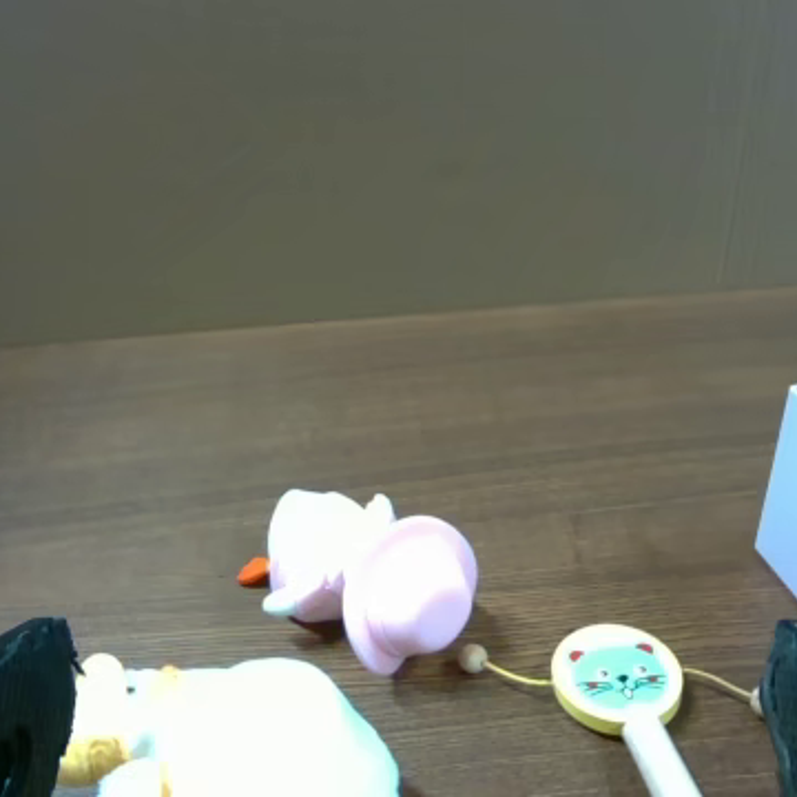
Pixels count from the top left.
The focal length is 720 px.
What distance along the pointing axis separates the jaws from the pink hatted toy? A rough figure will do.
15 cm
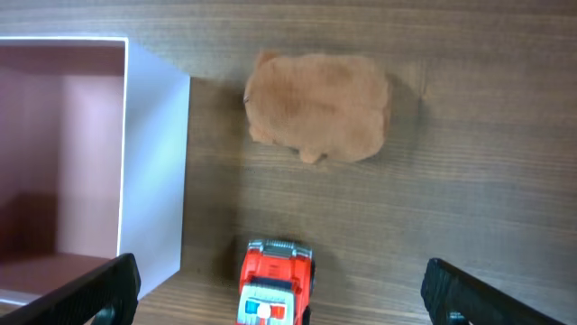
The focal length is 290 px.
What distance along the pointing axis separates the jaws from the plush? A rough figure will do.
11 cm
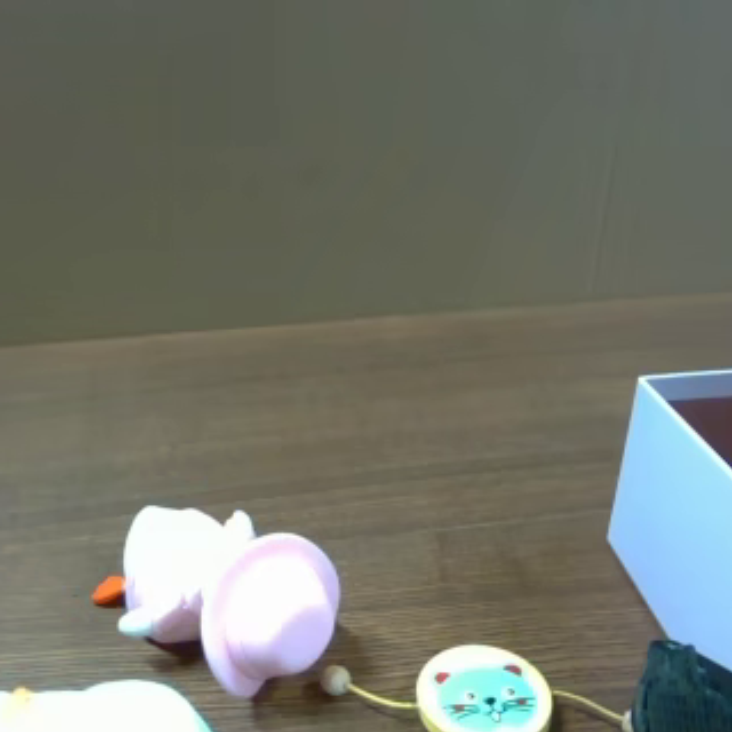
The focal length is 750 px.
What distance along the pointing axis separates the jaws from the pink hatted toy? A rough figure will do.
15 cm
